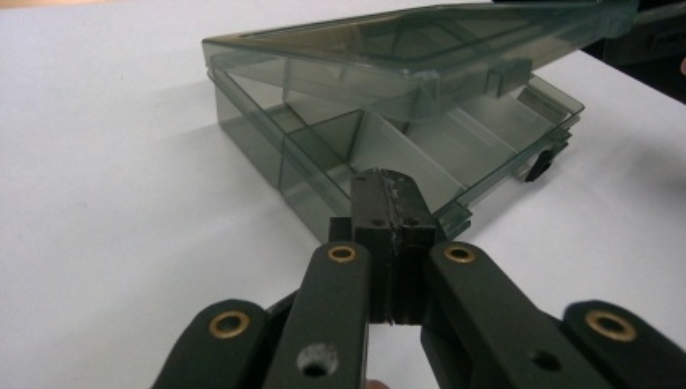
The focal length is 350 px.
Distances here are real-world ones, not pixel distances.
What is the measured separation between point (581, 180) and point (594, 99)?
144 millimetres

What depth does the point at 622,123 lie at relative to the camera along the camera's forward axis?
316 millimetres

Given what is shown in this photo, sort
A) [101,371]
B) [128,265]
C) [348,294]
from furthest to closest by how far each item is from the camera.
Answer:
[128,265] > [101,371] > [348,294]

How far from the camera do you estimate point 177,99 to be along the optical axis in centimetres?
20.9

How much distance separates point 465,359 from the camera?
0.065 meters

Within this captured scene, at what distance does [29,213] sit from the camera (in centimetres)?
14.4

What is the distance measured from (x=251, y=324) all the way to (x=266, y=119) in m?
0.110

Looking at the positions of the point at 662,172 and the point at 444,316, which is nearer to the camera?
the point at 444,316

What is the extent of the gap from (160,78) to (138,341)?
16.2 centimetres

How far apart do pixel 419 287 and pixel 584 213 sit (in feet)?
0.651

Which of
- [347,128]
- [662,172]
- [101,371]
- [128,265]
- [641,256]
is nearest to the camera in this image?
[101,371]

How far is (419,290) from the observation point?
0.080m

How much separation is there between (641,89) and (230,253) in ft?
1.492

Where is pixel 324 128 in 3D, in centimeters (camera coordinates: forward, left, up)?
(16.1, 0.9, 3.0)

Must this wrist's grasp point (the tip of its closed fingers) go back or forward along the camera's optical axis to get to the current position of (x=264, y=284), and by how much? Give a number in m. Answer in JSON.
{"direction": "forward", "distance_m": 0.035}

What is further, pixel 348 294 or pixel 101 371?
pixel 101 371

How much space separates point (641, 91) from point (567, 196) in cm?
25.1

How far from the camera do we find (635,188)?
0.254 meters

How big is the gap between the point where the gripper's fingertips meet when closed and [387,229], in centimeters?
3.5

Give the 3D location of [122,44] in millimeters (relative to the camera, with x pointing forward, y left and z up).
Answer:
(232, 147, 100)

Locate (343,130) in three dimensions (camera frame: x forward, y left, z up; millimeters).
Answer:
(172, 0, 31)

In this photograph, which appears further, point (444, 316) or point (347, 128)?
point (347, 128)

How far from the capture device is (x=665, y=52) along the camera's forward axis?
0.202 m

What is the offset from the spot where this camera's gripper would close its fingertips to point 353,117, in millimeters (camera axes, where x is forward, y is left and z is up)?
(58, 5, 39)

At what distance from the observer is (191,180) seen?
173 mm

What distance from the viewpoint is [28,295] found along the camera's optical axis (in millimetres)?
125

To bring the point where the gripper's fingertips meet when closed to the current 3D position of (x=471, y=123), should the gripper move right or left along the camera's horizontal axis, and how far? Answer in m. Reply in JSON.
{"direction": "right", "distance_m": 0.059}
